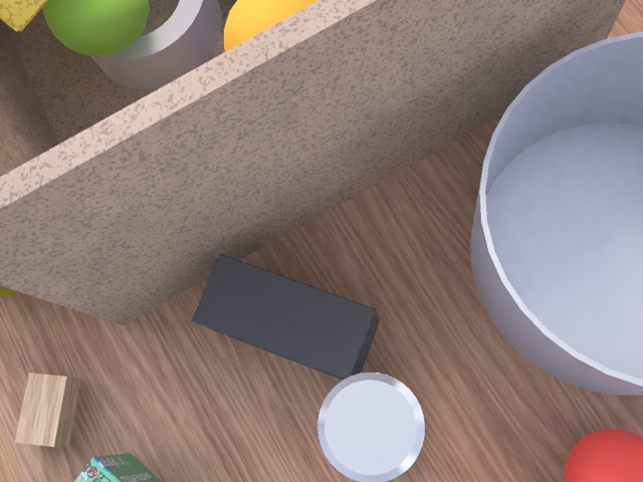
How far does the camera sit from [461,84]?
425 mm

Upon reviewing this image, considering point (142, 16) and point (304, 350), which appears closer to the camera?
point (304, 350)

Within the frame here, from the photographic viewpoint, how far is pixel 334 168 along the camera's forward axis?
442 millimetres

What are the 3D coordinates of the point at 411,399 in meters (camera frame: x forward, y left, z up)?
(0.340, -0.044, -0.078)

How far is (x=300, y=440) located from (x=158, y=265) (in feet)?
0.50

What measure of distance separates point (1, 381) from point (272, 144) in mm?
297

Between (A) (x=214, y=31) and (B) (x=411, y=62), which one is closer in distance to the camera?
(B) (x=411, y=62)

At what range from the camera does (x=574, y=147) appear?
492mm

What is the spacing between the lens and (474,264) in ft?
1.51

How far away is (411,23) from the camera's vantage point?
13.03 inches

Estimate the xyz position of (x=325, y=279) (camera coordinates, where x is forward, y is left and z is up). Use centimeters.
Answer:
(49.7, -0.3, -2.8)

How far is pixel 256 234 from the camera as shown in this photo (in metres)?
0.48

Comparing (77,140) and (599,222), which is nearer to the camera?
(77,140)

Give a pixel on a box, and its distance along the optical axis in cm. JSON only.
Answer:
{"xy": [287, 317], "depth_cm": 43.7}

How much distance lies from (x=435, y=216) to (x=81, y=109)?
0.29 m

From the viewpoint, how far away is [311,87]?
338mm

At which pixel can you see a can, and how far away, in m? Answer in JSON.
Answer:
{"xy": [371, 427], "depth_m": 0.337}

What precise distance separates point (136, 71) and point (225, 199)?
18.0 centimetres

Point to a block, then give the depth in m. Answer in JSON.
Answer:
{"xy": [48, 410], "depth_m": 0.478}

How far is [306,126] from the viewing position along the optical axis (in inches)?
14.63
